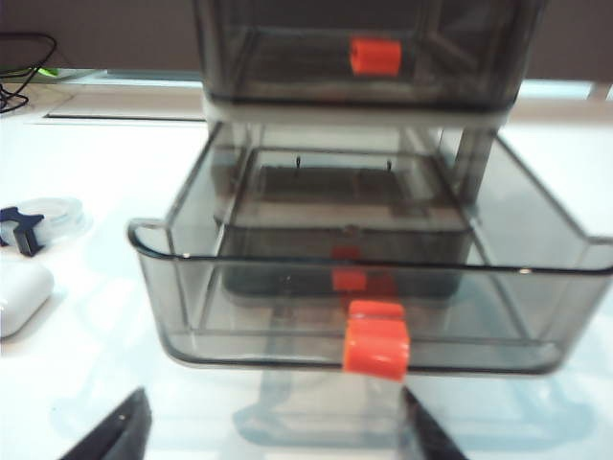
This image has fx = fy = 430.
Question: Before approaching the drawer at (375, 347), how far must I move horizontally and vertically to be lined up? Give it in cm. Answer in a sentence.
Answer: Move 2.4 cm right and 0.2 cm up to align with the drawer at (375, 347).

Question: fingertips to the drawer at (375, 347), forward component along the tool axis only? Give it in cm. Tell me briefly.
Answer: Looks like 1.6 cm.

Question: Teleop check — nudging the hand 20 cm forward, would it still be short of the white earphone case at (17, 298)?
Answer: No.

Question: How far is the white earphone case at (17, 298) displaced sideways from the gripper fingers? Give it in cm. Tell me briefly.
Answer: My estimate is 13.5 cm left.

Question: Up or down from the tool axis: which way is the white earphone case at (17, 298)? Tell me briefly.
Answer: Move down.

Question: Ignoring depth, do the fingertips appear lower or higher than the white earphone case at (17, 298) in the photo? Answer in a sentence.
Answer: In the photo, the fingertips appear lower than the white earphone case at (17, 298).

